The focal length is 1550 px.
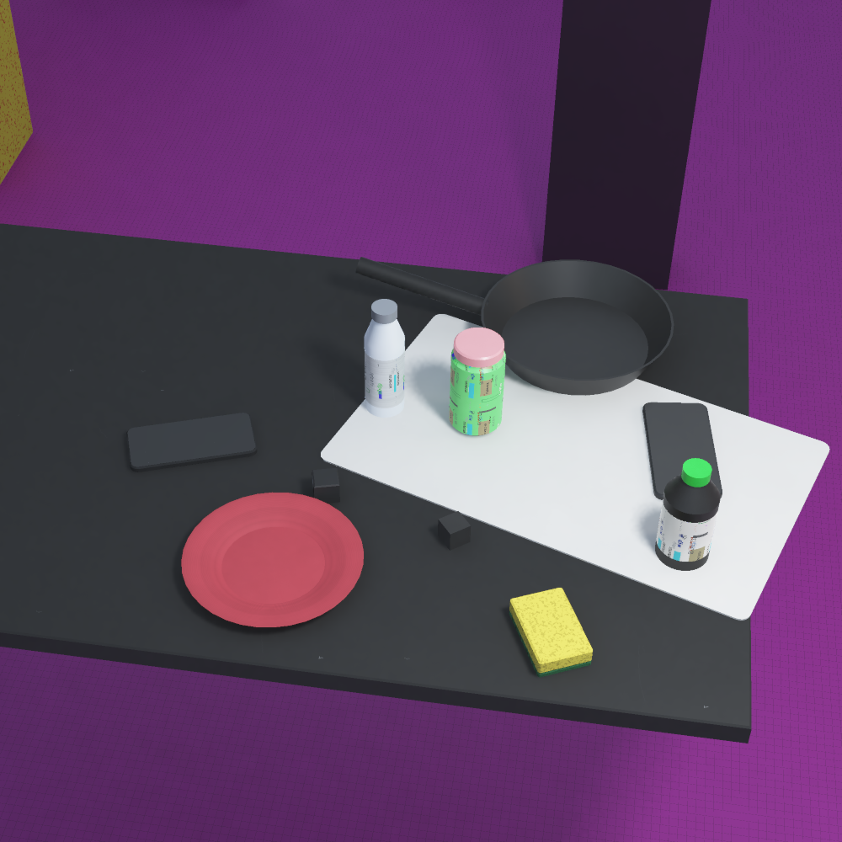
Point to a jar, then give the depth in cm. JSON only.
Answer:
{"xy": [476, 381], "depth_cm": 176.8}

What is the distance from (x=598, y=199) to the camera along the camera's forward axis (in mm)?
3212

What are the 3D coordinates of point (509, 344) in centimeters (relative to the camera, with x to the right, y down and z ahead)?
(11.2, -9.6, 195.1)

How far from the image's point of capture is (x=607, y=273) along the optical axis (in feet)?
6.589

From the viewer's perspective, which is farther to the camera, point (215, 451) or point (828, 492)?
point (828, 492)

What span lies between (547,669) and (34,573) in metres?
0.561

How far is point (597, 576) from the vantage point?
1.675m

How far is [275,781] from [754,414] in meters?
1.234

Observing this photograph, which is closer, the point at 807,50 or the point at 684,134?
the point at 684,134

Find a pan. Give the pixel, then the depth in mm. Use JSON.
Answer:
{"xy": [562, 321], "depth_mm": 1987}

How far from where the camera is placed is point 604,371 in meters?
1.915

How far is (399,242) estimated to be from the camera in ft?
11.348

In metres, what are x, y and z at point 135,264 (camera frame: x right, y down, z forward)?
(-0.383, -0.209, 2.074)

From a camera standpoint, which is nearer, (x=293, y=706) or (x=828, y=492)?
(x=293, y=706)

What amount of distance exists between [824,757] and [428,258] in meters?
1.453

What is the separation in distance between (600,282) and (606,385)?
0.203m

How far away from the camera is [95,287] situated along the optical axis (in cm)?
203.7

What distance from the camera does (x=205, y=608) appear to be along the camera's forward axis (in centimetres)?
161.4

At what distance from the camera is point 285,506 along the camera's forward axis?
5.674ft
